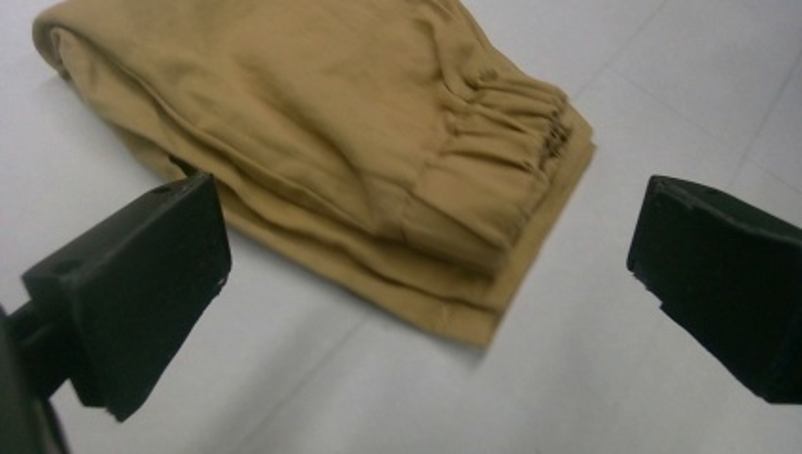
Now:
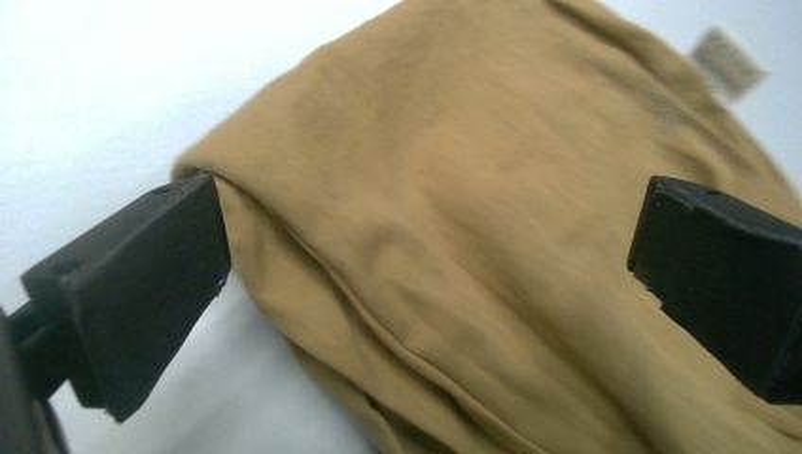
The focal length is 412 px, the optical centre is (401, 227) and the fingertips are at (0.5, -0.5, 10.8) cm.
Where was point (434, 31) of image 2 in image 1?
out of view
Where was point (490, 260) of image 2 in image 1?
[266, 83]
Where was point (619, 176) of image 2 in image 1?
[376, 39]
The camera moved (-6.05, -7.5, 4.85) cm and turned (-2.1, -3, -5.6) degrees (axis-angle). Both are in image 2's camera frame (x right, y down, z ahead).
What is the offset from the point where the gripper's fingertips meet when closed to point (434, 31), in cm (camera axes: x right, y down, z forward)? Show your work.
Same point in image 1: out of view, so can't triangulate
Estimated depth ≈ 16.1 cm
Right of the camera = (x − centre x) × depth ÷ focal length = (434 − 401) × 16.1 ÷ 412 = 1.3 cm
Down from the camera = (y − centre y) × depth ÷ focal length = (31 − 227) × 16.1 ÷ 412 = -7.7 cm
From the fingertips = (right, down, depth) − fingertips = (1.3, -7.7, 16.1) − (0.5, -0.5, 10.8) = (0.8, -7.2, 5.3) cm
Between the fingers? no
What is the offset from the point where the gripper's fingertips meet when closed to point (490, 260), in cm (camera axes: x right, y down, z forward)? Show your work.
Same point in image 1: (266, 83)
Lens distortion: small
With the camera's turn undone = (266, 83) rotated by (2.1, 3, 5.6) degrees = (303, 57)
Shift in y = 57 − 260 = -203 px
Pixels from centre = 57 − 227 = -170 px
Depth = (focal length × move down − pixels from centre × move ahead) ÷ shift = (412 × (-7.5) − (-170) × 4.85) ÷ (-203) = (-3090 − (-824.5)) ÷ (-203) = -2265.5 ÷ (-203) = 11.2 cm
Right of the camera = (x − centre x) × depth ÷ focal length = (490 − 401) × 11.2 ÷ 412 = 2.4 cm
Down from the camera = (y − centre y) × depth ÷ focal length = (260 − 227) × 11.2 ÷ 412 = 0.9 cm
From the fingertips = (right, down, depth) − fingertips = (2.4, 0.9, 11.2) − (0.5, -0.5, 10.8) = (1.9, 1.4, 0.4) cm
Between the fingers? maybe
